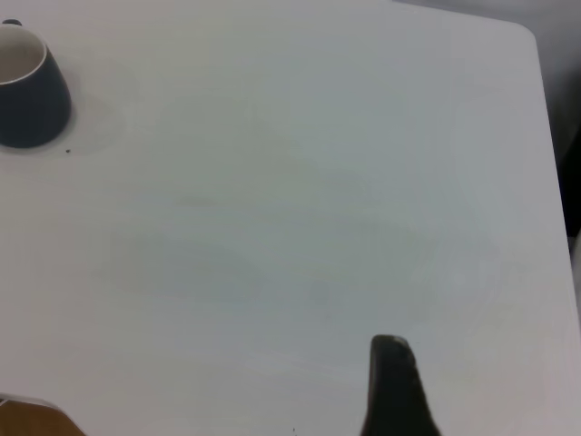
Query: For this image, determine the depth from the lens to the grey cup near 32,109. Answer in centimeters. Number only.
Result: 50.4
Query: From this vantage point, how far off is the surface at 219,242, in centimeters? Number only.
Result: 51.6
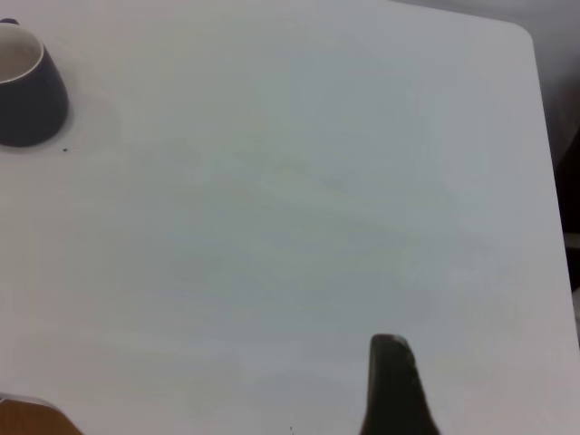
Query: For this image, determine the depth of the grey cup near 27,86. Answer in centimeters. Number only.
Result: 48.4
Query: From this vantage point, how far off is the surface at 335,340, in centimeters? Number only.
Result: 48.2
